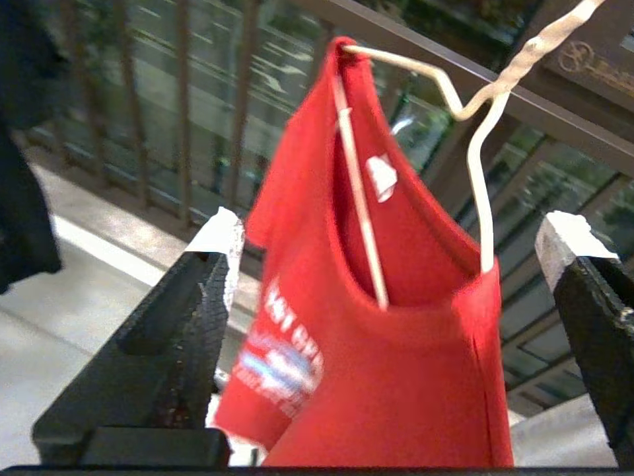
Depth comparison between the surface at (59, 317) and the surface at (547, 205): which is farther?

The surface at (59, 317).

Is the surface at (31, 353) farther from the camera than the surface at (545, 381), or is it the other way around?

The surface at (31, 353).

I need to know if the surface at (625, 62) is closer than 200 millimetres to the camera. (Y/N)

N.

How far apart are the surface at (31, 353) and the surface at (59, 317) in real space, point to point?

107 millimetres.

From this vantage point, how far off is the surface at (80, 259)?

1355 millimetres.

The surface at (8, 309) is how far from the camera?

1245 millimetres.

